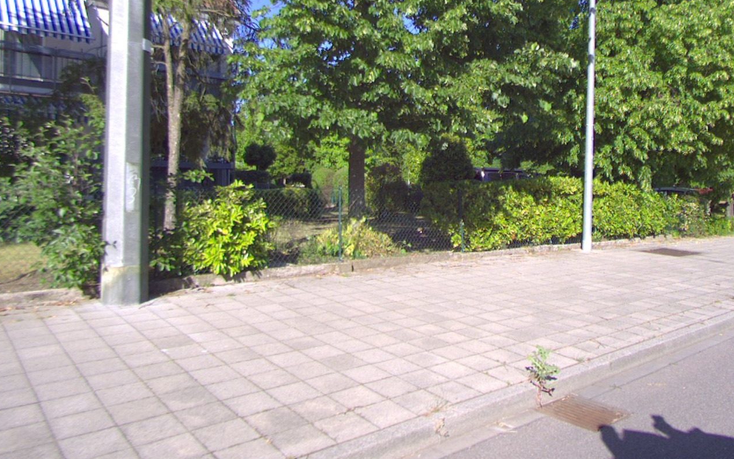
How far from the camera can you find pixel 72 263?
624cm

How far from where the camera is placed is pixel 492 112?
737 centimetres

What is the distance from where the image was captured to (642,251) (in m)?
11.4

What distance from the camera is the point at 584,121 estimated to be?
1246 cm

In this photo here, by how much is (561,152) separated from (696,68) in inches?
133

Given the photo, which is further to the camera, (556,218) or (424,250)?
(556,218)

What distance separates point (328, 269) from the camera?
26.9 ft

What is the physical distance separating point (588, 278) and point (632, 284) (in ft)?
1.96

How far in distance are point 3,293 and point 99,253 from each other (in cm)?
91

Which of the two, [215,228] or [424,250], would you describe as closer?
[215,228]

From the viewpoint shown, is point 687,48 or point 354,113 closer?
point 354,113

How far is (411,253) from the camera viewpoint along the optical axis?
9128 millimetres

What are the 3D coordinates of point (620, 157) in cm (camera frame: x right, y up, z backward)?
(578, 157, -1270)

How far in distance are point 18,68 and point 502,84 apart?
1324 cm

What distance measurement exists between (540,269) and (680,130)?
5755 mm

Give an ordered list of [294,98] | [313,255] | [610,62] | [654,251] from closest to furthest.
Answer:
[294,98] < [313,255] < [654,251] < [610,62]

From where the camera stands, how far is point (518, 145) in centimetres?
1390

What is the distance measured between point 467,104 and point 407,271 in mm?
2416

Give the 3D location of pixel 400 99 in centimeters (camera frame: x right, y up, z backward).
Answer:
(46, 167, -757)

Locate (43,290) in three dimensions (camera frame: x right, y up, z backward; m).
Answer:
(-3.29, -0.58, -6.14)

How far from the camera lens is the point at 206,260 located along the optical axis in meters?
7.15

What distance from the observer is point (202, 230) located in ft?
23.5

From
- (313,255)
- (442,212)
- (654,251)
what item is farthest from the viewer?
(654,251)
